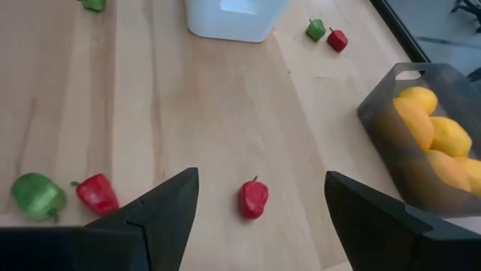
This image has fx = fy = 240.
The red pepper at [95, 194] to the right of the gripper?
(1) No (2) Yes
(1) No
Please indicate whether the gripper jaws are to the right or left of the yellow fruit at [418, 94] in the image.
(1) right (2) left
(2) left
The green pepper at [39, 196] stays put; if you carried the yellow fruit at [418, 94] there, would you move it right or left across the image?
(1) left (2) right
(1) left
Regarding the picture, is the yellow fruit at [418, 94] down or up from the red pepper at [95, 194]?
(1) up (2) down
(1) up
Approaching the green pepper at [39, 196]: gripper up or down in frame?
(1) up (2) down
(2) down
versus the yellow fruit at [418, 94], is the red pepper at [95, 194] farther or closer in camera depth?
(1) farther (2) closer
(2) closer
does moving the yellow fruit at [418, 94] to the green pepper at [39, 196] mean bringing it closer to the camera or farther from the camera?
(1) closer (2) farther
(1) closer
